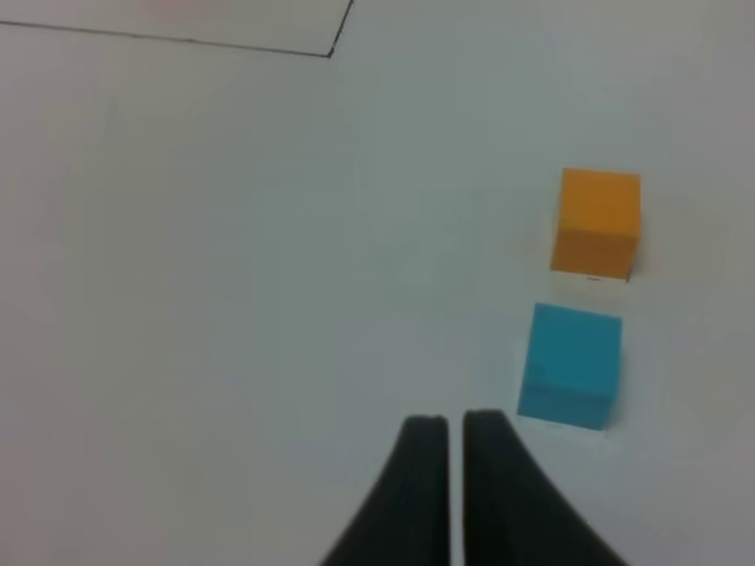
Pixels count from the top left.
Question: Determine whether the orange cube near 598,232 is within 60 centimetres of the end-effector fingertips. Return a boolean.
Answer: True

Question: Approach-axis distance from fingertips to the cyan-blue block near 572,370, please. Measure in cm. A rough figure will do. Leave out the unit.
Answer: 21

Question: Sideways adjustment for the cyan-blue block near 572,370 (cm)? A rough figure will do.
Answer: 7 to the right

